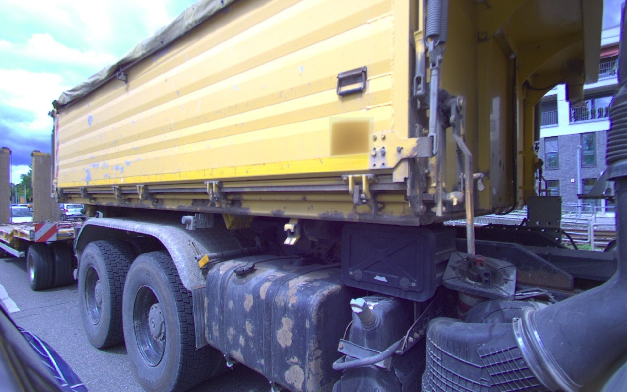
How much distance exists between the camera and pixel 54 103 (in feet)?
12.7

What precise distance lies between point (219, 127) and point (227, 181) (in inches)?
19.1

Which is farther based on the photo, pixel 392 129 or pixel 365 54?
pixel 392 129

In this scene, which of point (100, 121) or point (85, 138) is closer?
point (100, 121)

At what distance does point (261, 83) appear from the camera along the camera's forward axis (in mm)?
1519

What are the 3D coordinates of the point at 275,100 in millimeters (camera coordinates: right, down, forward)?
(-156, -428, 1514)

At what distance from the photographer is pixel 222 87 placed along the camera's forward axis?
158 cm

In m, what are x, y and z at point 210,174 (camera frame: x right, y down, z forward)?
(-0.61, -0.12, 2.04)

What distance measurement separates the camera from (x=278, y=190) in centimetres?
155

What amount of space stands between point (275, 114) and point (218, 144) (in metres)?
0.40

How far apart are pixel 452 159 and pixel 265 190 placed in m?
0.86

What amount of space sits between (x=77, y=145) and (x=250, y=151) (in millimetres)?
2626

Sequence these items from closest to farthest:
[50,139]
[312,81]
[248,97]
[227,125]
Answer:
[312,81]
[248,97]
[227,125]
[50,139]

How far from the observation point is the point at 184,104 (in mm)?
1877

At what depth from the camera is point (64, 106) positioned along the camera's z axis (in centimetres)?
379

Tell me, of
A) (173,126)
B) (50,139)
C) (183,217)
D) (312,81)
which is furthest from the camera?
(50,139)

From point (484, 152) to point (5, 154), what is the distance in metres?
15.8

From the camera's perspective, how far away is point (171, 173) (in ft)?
6.61

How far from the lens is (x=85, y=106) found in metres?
3.23

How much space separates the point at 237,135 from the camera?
6.25 feet

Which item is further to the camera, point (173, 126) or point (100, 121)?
point (100, 121)

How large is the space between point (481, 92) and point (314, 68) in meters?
0.65

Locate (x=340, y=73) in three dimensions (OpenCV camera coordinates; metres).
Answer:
(0.13, -0.47, 1.30)
